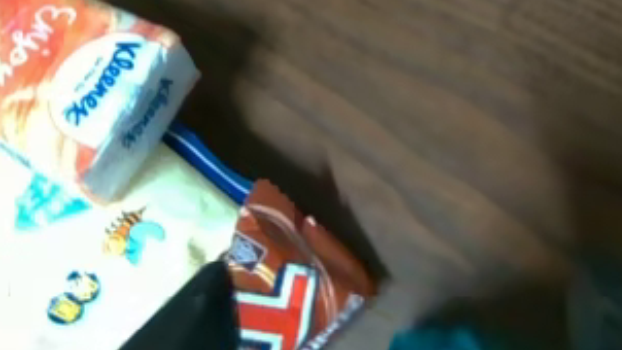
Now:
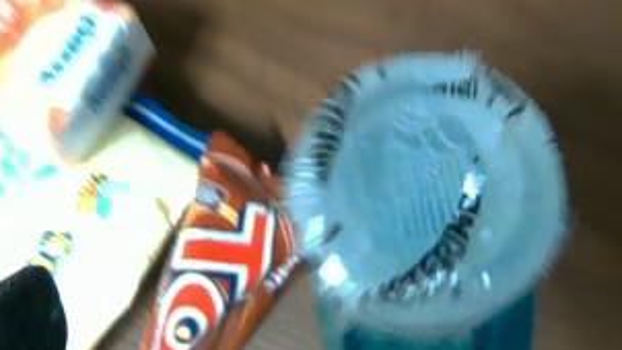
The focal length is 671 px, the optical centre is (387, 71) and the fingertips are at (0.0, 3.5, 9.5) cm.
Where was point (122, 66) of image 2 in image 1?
[161, 98]
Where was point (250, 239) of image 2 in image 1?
[287, 305]
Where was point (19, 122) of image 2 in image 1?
[47, 157]
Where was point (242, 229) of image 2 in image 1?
[278, 293]
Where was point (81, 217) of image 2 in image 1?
[109, 260]
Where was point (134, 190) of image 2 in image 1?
[167, 234]
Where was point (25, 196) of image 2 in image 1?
[53, 232]
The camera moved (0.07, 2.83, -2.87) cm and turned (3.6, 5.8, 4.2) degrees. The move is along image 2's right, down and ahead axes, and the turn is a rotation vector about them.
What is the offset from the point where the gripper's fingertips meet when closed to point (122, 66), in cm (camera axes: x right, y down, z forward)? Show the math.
In image 1: (161, 98)
Lens distortion: small
Without the rotation = (161, 98) rotated by (-3.6, -5.8, -4.2) degrees = (85, 162)
Parallax in y = 162 - 66 = 96 px
Pixels from centre = 162 - 71 = 91 px
Depth = (focal length × move down - pixels from centre × move ahead) / parallax = (671 × 2.83 - 91 × (-2.87)) / 96 = (1898.93 - (-261.17)) / 96 = 2160.1 / 96 = 22.5 cm
Right of the camera = (x - centre x) × depth / focal length = (122 - 387) × 22.5 / 671 = -8.9 cm
Down from the camera = (y - centre y) × depth / focal length = (66 - 71) × 22.5 / 671 = -0.2 cm
From the fingertips = (right, down, depth) - fingertips = (-8.9, -0.2, 22.5) - (0.0, 3.5, 9.5) = (-8.9, -3.7, 13.0) cm
If I closed now, would that point be between the fingertips? no
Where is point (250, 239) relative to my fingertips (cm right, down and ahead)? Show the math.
In image 1: (287, 305)
Lens distortion: small
Without the rotation = (287, 305) rotated by (-3.6, -5.8, -4.2) degrees = (233, 368)
Parallax in y = 368 - 239 = 129 px
Pixels from centre = 368 - 71 = 297 px
Depth = (focal length × move down - pixels from centre × move ahead) / parallax = (671 × 2.83 - 297 × (-2.87)) / 129 = (1898.93 - (-852.39)) / 129 = 2751.32 / 129 = 21.3 cm
Right of the camera = (x - centre x) × depth / focal length = (250 - 387) × 21.3 / 671 = -4.3 cm
Down from the camera = (y - centre y) × depth / focal length = (239 - 71) × 21.3 / 671 = 5.3 cm
From the fingertips = (right, down, depth) - fingertips = (-4.3, 5.3, 21.3) - (0.0, 3.5, 9.5) = (-4.3, 1.8, 11.8) cm
If I closed now, would that point be between the fingertips? no
